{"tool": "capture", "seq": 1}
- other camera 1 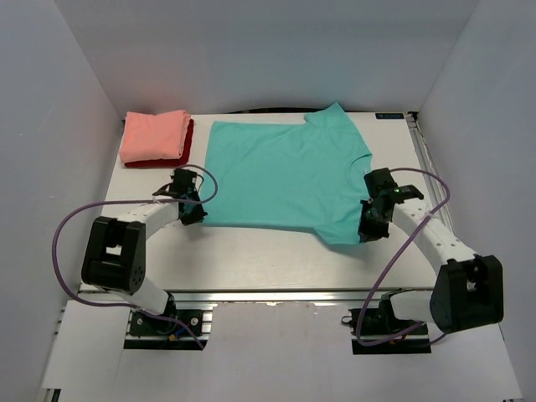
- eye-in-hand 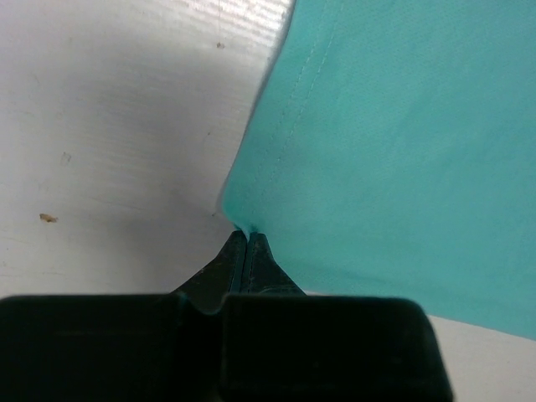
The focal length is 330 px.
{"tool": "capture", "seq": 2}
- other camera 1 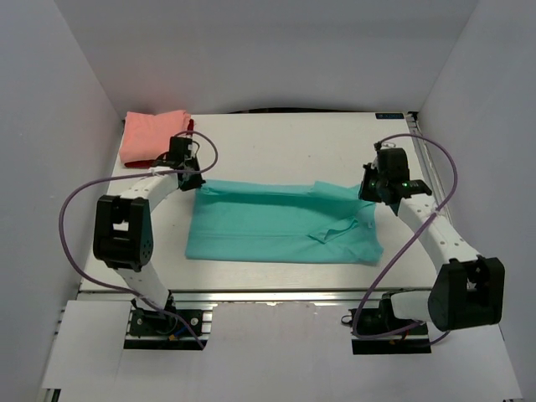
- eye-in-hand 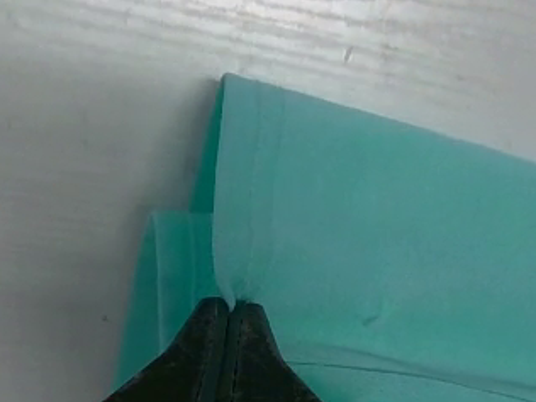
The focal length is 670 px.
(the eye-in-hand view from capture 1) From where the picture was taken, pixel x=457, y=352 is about 8.5 inches away.
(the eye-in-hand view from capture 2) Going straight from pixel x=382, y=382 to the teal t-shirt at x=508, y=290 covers 1.9 inches.
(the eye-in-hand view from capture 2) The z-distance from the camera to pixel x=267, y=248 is 7.5 inches.
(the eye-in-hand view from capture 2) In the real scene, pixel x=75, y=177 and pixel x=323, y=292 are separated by 3.1 inches, point to point.
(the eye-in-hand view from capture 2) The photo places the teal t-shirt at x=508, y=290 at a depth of 8.2 inches.
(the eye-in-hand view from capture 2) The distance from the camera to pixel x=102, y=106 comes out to 7.3 inches.
